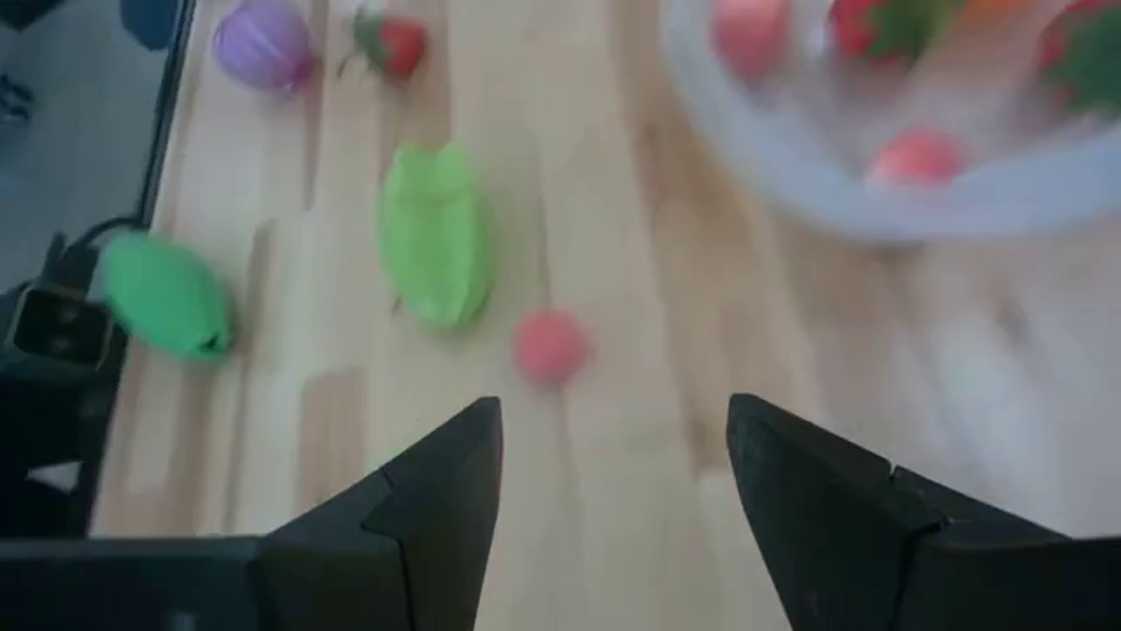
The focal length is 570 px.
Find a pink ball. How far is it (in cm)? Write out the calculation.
Pixel: (550, 344)
Edge pixels: (521, 319), (575, 372)
Size in pixels = sqrt((575 - 521)^2 + (372 - 319)^2) = 76 px
Physical size ≈ 2.8 cm
Distance = focal length * physical size / size in pixels = 570 * 2.8 / 76 = 21.0 cm
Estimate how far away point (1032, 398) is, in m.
0.162
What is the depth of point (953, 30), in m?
0.203
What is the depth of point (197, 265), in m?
0.300
